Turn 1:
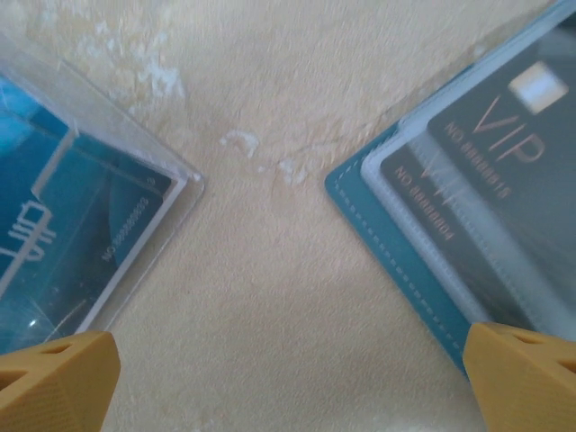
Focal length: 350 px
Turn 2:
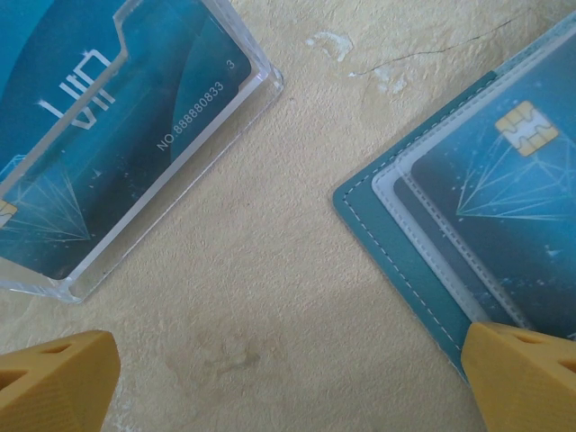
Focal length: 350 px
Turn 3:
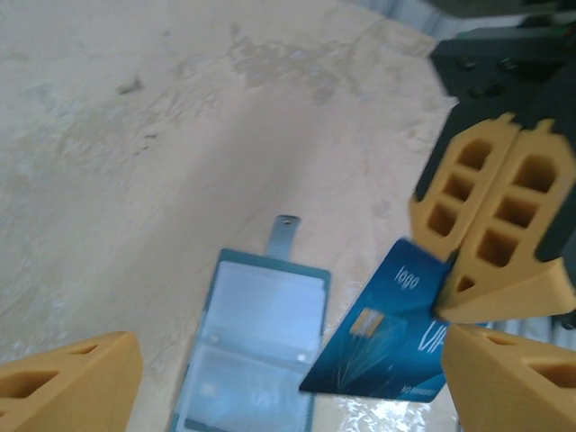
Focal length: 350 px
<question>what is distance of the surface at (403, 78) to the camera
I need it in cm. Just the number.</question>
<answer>46.8</answer>
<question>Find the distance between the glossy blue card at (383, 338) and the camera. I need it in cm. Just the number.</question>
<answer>11.0</answer>
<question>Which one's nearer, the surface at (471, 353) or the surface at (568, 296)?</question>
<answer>surface at (471, 353)</answer>
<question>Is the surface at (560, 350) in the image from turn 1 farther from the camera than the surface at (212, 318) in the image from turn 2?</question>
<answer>nope</answer>
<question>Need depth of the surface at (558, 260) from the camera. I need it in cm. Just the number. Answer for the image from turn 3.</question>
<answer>9.1</answer>
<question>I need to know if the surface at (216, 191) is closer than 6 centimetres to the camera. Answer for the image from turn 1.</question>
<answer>nope</answer>
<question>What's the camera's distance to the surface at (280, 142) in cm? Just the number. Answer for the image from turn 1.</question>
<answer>12.5</answer>
